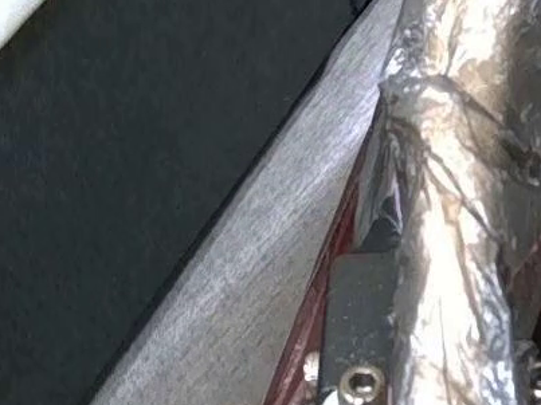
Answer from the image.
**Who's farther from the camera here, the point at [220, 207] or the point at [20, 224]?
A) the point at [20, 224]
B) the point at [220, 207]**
B

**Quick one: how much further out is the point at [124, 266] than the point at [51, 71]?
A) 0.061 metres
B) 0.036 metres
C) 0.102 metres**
A

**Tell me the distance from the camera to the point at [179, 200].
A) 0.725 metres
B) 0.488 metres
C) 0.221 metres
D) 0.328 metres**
D

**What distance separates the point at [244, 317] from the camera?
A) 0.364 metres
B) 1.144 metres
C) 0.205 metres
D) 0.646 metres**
A

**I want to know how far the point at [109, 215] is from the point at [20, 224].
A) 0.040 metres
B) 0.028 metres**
A

